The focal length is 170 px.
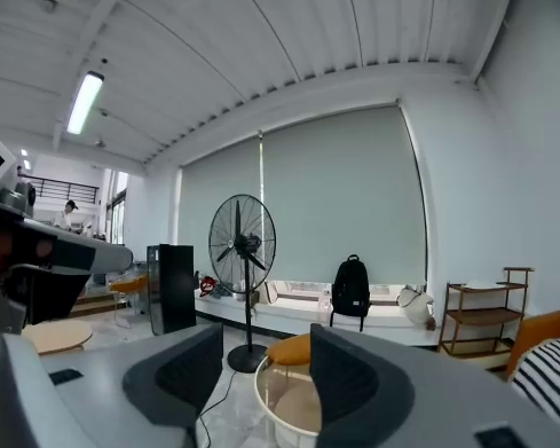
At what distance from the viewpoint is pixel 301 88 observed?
5.243 ft

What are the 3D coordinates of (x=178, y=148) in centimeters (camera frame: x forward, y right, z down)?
(230.0, -152.6, -117.8)

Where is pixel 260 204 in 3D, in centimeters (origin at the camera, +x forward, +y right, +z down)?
(114.0, -12.8, -13.0)

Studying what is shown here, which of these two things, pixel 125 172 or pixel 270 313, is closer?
pixel 270 313

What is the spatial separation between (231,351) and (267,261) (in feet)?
2.928

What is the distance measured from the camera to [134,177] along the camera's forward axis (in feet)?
9.915

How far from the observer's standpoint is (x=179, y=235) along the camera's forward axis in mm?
2405

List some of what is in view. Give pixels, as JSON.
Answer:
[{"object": "table", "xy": [292, 430]}]

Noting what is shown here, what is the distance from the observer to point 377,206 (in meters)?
1.475

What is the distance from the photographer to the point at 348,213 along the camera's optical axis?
5.136 feet

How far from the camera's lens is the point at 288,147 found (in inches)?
74.24

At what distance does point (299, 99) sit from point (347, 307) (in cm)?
208.8

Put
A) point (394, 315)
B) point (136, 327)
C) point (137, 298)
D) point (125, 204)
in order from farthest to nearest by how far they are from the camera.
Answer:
point (125, 204) > point (137, 298) > point (136, 327) > point (394, 315)

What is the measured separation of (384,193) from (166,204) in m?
2.861

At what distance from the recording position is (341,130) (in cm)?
167.5

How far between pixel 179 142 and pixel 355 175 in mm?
2478

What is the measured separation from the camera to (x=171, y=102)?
1601 mm

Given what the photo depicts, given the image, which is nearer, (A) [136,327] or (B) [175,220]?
(A) [136,327]
